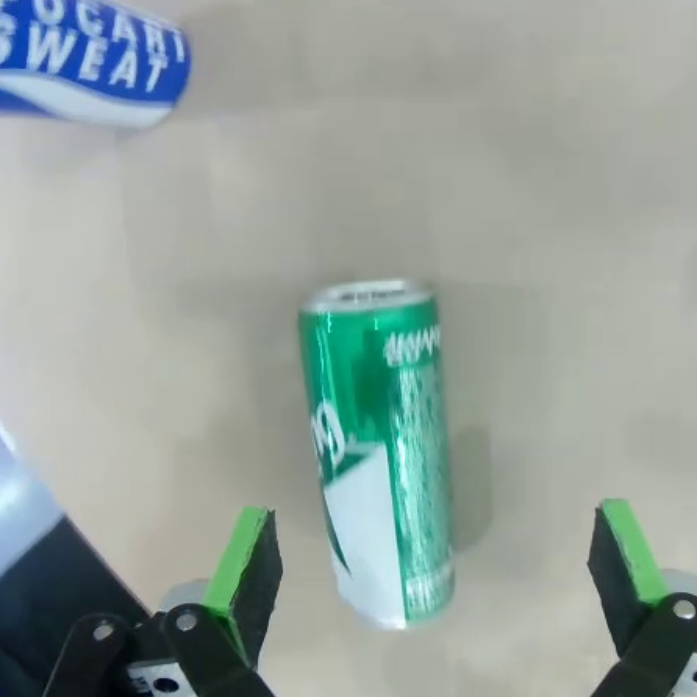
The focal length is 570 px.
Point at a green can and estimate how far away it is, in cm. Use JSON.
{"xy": [375, 435], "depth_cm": 19.4}
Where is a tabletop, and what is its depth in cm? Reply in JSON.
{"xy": [686, 216], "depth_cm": 19.2}
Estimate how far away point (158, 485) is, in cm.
28.1
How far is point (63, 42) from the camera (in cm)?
14.4
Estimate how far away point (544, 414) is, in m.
0.23
